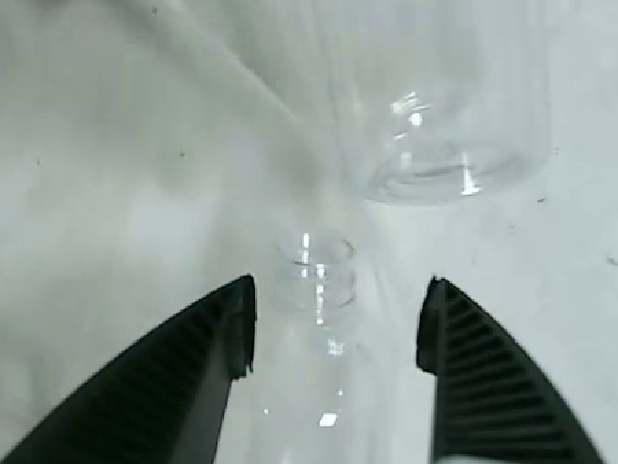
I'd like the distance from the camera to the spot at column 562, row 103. The depth is 16 cm.
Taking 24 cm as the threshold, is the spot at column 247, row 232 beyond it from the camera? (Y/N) N
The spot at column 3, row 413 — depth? Around 19 cm.
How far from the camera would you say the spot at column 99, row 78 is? It's 16 cm away.
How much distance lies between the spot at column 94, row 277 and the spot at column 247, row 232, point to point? It's about 5 cm.
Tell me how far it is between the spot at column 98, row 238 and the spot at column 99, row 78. About 5 cm apart.
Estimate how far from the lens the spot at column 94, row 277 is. I'd say 18 cm.
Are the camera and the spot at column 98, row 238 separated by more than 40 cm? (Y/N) N
